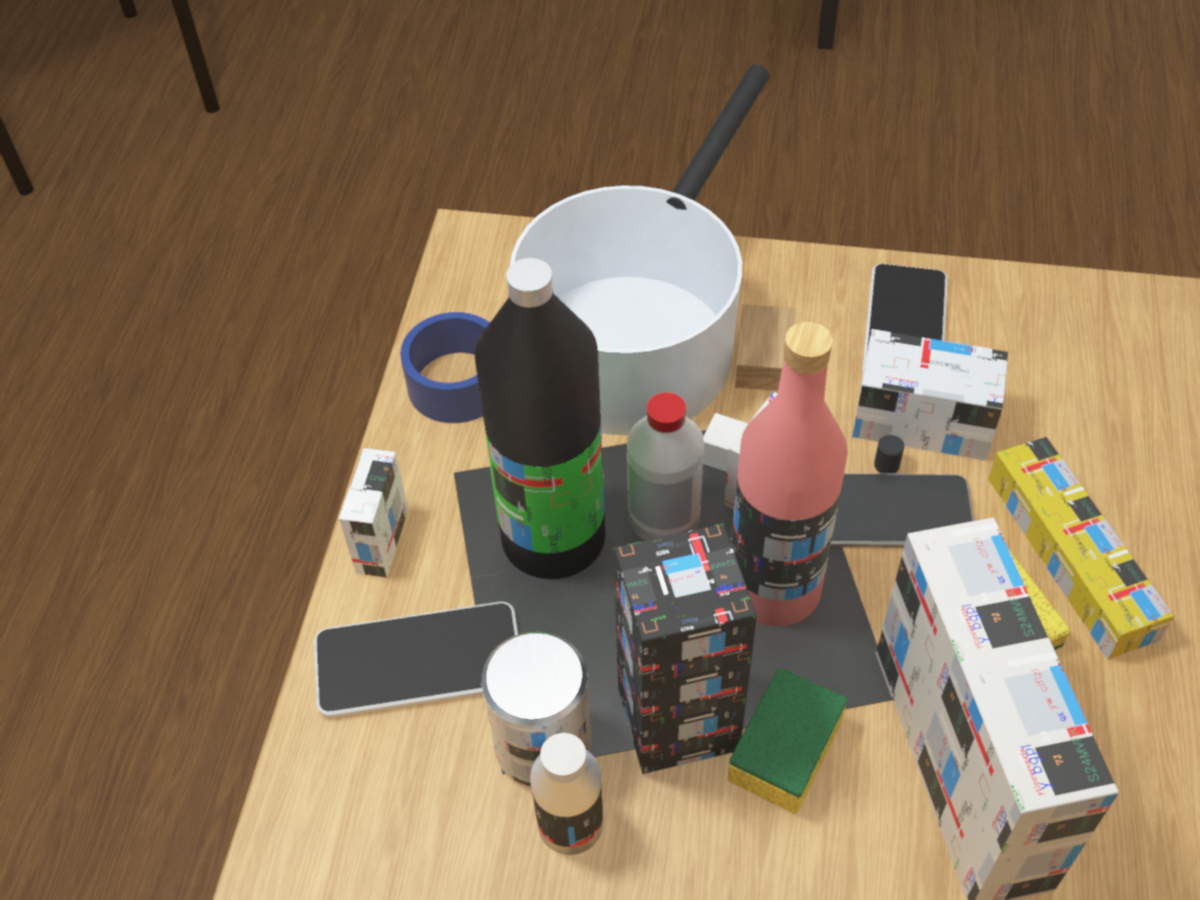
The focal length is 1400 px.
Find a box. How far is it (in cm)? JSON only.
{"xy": [990, 715], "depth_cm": 88.4}
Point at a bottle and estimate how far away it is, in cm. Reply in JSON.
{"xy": [664, 470], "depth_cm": 109.0}
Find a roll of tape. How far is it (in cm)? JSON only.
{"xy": [435, 346], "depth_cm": 129.1}
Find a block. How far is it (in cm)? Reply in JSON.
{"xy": [762, 346], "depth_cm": 126.1}
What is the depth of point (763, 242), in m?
1.385
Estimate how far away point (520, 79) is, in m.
2.745
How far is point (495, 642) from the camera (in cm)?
111.0
